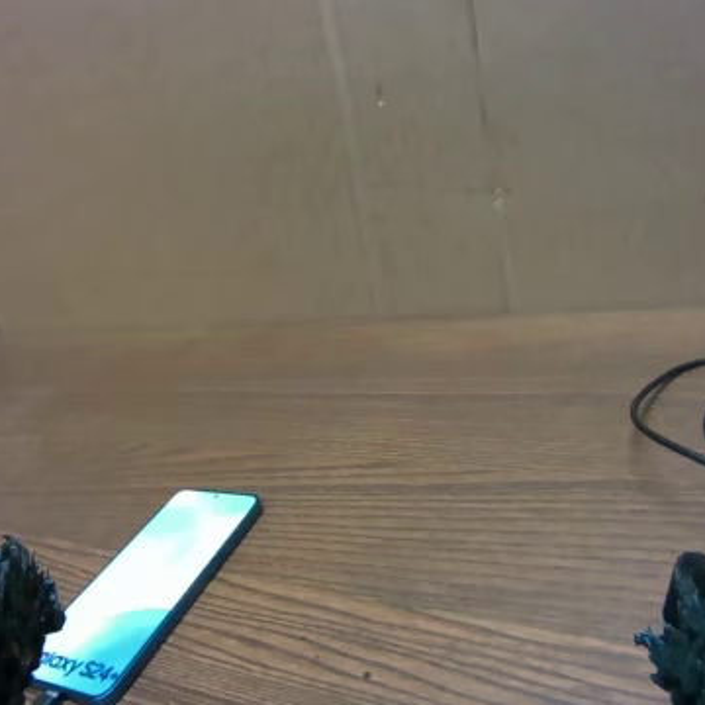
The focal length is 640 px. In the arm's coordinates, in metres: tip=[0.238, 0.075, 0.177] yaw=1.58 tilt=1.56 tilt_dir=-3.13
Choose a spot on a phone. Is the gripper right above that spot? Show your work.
Phone: pixel (124, 613)
Spot straight below the gripper: below the image
Error right in the image ≈ -0.178 m
Error up in the image ≈ 0.190 m
Image right, in the arm's axes = (cos(yaw), sin(yaw)) = (cos(1.58), sin(1.58)) = (-0.009, 1.000)
Image up, in the arm's axes = (-sin(yaw), cos(yaw)) = (-1.000, -0.009)
Move = error right × image right + error up × image up = -0.178 × (-0.009, 1.000) + 0.190 × (-1.000, -0.009) = (-0.188, -0.180) m
Goal = tip + move = (0.238, 0.075) + (-0.188, -0.180) = (0.050, -0.105) m
Length of the move = √((-0.188)² + (-0.180)²) = 0.260 m
Lined up (within 0.02 m)? 0.260 ≥ 0.02, so no
